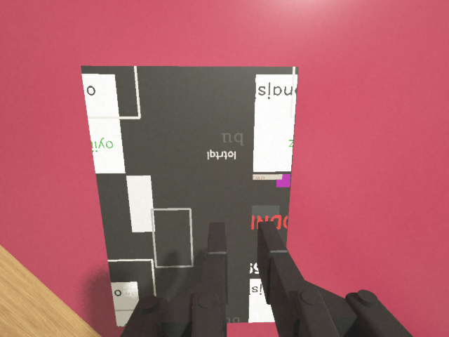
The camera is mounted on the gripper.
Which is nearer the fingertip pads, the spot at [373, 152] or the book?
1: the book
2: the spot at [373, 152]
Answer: 1
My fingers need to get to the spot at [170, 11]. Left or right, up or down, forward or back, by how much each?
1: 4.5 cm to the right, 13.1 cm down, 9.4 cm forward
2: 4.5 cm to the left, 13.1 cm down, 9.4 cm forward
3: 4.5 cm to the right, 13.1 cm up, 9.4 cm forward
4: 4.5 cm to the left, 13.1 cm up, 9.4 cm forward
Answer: 4
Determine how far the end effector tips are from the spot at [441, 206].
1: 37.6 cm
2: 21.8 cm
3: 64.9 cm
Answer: 2
